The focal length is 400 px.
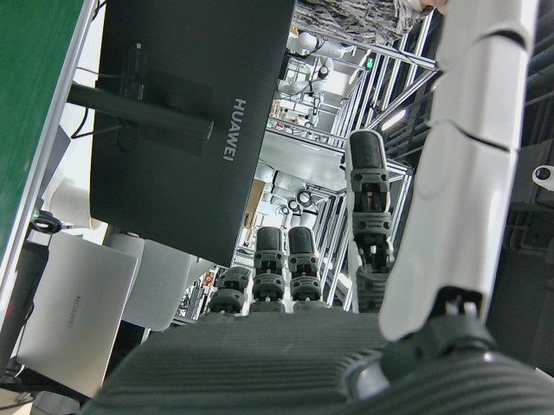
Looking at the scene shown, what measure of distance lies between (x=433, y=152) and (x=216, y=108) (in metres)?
0.759

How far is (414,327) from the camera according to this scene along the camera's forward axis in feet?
0.242

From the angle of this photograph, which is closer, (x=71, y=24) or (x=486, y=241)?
(x=486, y=241)

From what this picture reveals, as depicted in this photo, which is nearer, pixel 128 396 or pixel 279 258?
pixel 128 396

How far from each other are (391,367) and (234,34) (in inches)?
29.67

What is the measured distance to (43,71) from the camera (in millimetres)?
263

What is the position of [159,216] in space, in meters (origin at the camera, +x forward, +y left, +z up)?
(0.933, 0.275, -0.014)

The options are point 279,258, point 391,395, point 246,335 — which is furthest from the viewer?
point 279,258

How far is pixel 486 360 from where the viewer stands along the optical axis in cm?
6.3

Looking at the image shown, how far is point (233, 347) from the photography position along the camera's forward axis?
0.281ft

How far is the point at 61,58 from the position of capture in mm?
275

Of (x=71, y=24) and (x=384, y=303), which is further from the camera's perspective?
(x=71, y=24)

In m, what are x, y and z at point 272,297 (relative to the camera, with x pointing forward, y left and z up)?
(0.211, 0.003, -0.046)

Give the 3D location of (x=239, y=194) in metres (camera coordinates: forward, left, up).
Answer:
(0.863, 0.083, 0.033)

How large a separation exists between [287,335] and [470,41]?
0.071 m

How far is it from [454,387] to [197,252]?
0.906 metres

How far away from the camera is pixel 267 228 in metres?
0.255

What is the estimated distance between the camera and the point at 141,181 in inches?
35.90

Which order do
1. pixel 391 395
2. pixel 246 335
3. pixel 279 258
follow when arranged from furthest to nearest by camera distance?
pixel 279 258, pixel 246 335, pixel 391 395

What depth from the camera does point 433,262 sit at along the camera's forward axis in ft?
0.241

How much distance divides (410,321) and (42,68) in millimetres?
282

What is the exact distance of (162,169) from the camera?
88.4 cm

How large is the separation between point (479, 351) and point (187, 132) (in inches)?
29.72
